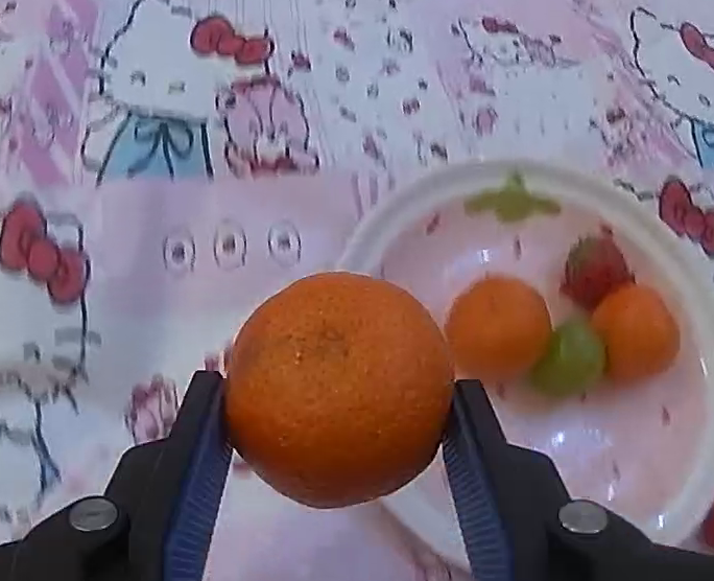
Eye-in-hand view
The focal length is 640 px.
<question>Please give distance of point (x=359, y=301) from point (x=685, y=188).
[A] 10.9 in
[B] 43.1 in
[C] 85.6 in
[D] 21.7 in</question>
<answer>A</answer>
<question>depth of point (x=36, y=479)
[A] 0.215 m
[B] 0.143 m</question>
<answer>A</answer>
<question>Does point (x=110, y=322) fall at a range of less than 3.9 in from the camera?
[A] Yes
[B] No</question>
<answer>B</answer>
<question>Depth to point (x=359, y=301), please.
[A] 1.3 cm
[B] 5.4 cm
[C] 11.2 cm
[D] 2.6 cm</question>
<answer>C</answer>
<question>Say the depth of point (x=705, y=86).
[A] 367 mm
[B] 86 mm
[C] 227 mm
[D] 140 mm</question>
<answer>A</answer>
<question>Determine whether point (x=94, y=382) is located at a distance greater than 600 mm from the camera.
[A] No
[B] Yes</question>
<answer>A</answer>
